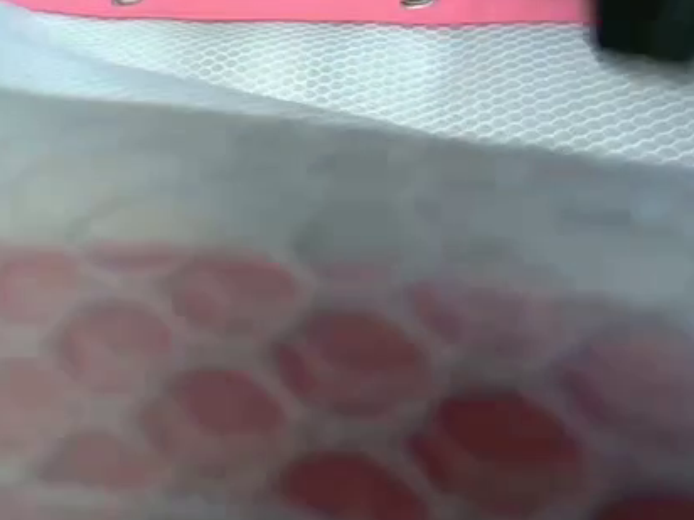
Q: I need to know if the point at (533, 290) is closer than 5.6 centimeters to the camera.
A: No
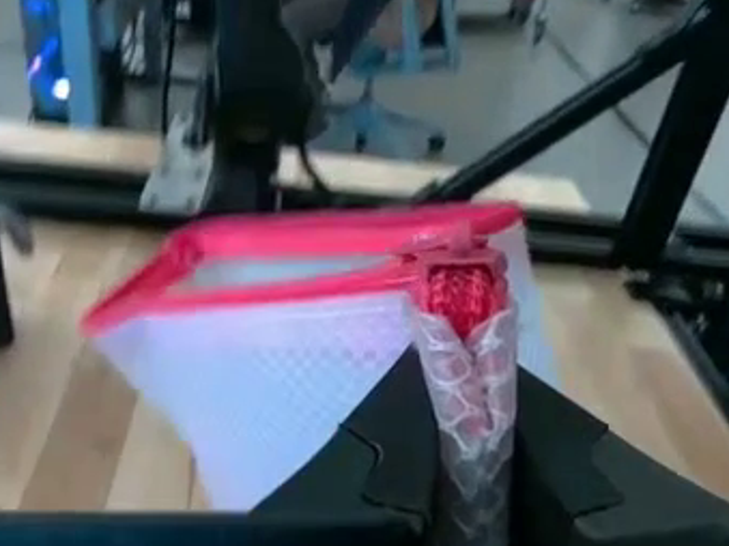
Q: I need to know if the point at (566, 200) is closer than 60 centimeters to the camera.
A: No
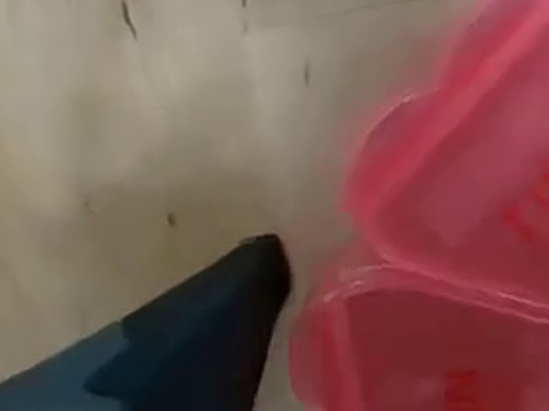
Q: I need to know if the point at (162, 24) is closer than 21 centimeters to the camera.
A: Yes
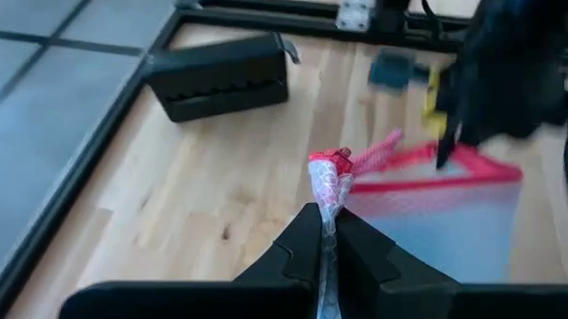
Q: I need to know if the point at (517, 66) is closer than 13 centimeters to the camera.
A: No
